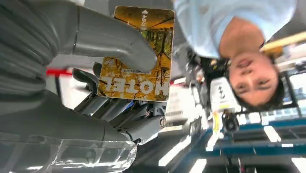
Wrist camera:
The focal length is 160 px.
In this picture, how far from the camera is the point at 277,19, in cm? 54.1 cm
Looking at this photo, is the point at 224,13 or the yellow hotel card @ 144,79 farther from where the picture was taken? the point at 224,13
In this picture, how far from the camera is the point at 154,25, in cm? 13.0 cm
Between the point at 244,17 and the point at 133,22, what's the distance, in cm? 58.4 cm
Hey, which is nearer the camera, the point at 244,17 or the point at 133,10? the point at 133,10
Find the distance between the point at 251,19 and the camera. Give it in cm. 55.0 cm
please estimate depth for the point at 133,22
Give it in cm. 13.1 cm
